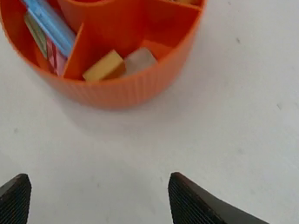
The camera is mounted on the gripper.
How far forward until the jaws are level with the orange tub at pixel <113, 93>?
9.5 centimetres.
